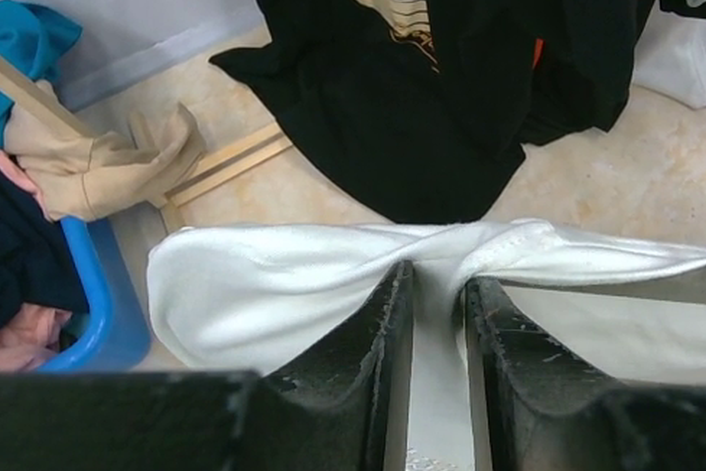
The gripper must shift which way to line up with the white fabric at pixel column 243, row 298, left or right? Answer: Left.
